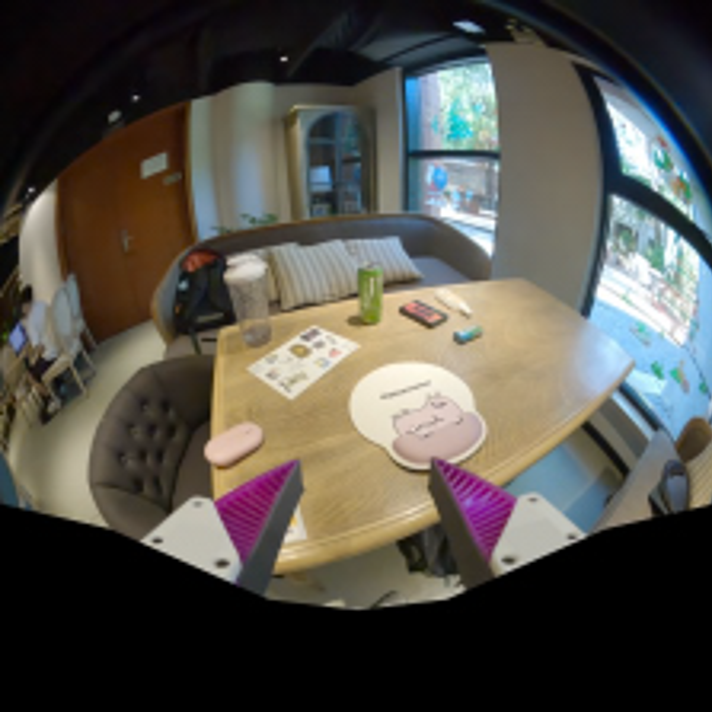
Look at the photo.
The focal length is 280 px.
How far is the surface at x=528, y=349 from where the picture was taken, in millimeters?
603 millimeters

Could you figure out which of the grey sofa at x=445, y=241 and the green cylindrical can at x=368, y=295 is farther away?
the grey sofa

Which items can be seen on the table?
The table holds a clear tumbler, a green can, a sheet with small pictures on it, a mouse mat, a rounded pink object, a small dark and red item, a small teal item and a small whitish item.

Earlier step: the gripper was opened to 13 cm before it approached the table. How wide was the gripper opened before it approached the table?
The gripper was opened to 13 cm.

What's the camera depth reading for the long pale wooden table at x=544, y=384, in millimeters?
501 millimeters

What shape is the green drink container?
It is a cylinder.

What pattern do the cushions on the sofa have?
The cushions have stripes.

In the actual world, the grey sofa at x=445, y=241 is how far from the round pale pink mouse mat at x=419, y=416, in millimeters?
1533 millimeters

